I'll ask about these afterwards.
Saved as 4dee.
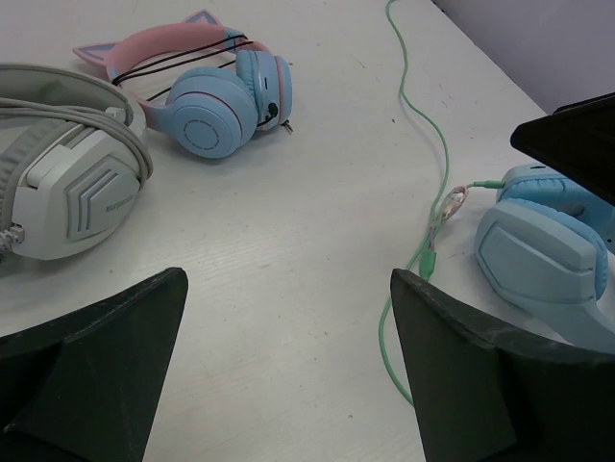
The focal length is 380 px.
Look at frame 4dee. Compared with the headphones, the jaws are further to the right in the image.
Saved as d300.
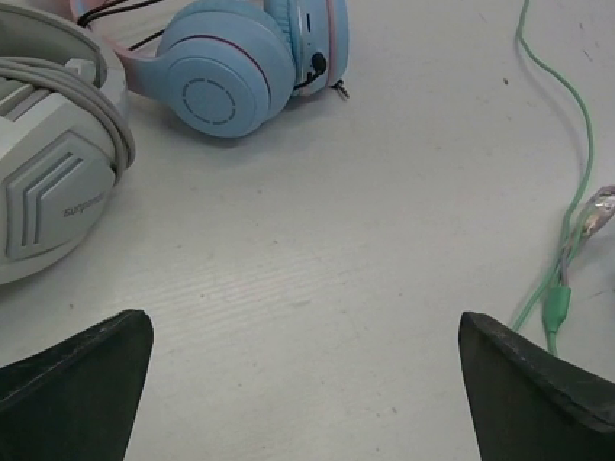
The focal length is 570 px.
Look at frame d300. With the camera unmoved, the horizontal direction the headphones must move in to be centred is right.
